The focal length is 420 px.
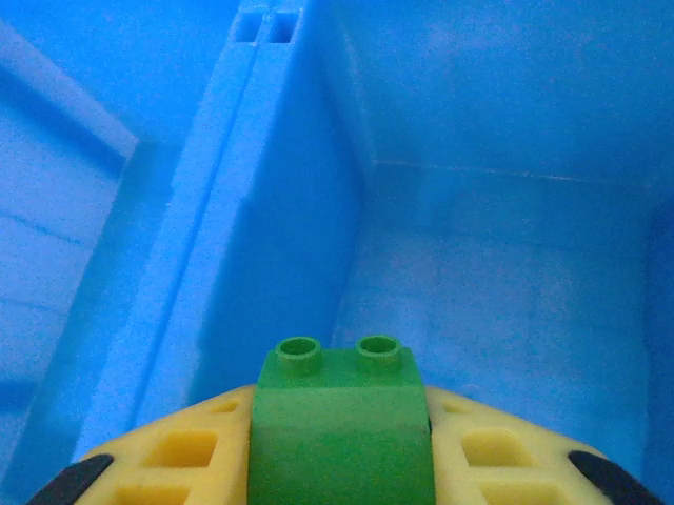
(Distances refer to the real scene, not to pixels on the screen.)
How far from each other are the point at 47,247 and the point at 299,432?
8.54 inches

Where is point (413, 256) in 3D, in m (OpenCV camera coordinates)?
(0.038, 0.001, 0.193)

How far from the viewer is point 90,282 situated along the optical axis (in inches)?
9.12

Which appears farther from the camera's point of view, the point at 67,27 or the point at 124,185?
the point at 124,185

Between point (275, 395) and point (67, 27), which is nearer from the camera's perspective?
point (275, 395)

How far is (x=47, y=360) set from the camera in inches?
8.68

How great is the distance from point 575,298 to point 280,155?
135mm

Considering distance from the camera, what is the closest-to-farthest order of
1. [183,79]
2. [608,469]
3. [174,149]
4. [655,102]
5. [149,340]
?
[608,469] < [149,340] < [655,102] < [183,79] < [174,149]

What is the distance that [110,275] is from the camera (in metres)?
0.230

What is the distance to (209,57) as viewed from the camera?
175mm

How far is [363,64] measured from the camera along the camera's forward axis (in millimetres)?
151

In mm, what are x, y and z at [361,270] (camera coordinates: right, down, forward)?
(14, 8, 196)

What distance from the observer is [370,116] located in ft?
0.578

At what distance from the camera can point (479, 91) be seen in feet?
0.486

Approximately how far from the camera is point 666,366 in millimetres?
148

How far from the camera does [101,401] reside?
93 mm

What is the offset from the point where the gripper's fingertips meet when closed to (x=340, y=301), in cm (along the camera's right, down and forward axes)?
(0.2, -1.3, 9.8)

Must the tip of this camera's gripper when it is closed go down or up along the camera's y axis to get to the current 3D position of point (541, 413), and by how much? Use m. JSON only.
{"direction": "down", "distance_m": 0.028}

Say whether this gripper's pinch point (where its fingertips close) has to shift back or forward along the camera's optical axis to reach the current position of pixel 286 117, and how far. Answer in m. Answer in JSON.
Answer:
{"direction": "forward", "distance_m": 0.028}

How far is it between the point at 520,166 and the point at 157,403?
6.67 inches

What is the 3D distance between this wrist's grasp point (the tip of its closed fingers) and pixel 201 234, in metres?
0.054

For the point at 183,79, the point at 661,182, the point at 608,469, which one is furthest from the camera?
the point at 183,79

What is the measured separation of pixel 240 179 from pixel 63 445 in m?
0.186

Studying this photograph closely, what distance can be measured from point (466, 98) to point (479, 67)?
0.015 m

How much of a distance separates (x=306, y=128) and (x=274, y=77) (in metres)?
0.022

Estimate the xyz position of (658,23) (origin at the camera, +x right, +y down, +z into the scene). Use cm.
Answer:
(8.8, -6.2, 11.1)

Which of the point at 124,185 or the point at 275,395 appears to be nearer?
the point at 275,395
